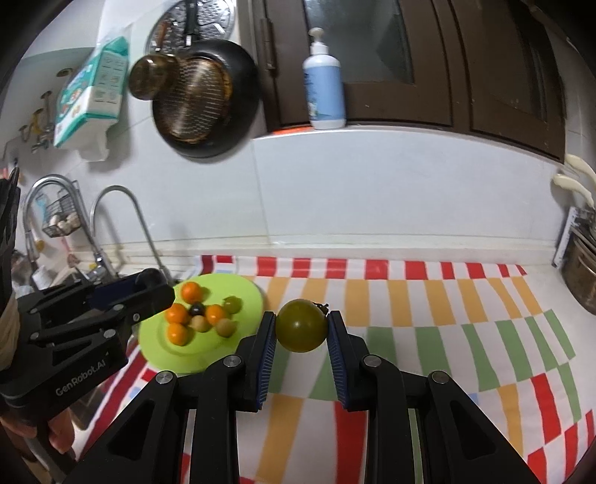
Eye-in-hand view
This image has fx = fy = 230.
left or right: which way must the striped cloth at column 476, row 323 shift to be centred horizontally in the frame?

Left.

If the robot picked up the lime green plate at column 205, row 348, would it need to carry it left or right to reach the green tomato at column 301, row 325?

Right.

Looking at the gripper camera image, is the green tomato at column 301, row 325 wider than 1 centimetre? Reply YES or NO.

YES.

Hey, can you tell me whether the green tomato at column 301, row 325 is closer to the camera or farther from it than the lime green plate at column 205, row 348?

Closer.

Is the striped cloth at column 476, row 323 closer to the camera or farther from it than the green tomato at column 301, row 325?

Farther.

